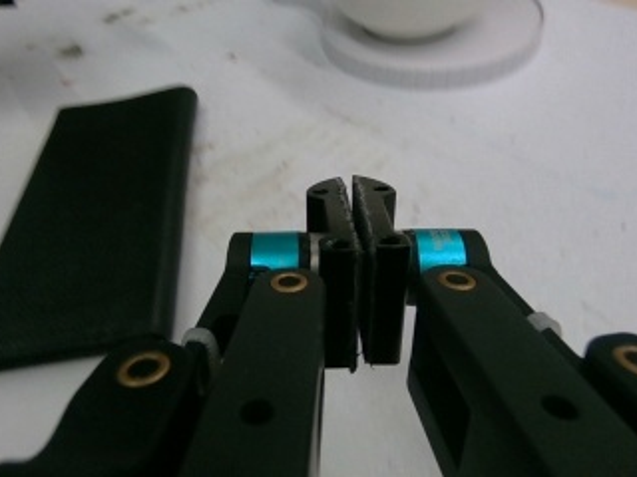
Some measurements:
<question>How far into the scene is pixel (478, 307), counting from the camera? Answer in centimetres. Digits only.</question>
<answer>6.8</answer>
<question>Tell me which of pixel (476, 134) and pixel (506, 205) is more distant from the lens.</question>
<answer>pixel (476, 134)</answer>
<question>is pixel (305, 412) behind pixel (546, 120) depth-wise
Return a boolean.</question>
<answer>False</answer>
<question>I'd like the distance from the camera to pixel (317, 22). Answer in centimetres. Digits only.</question>
<answer>36.9</answer>
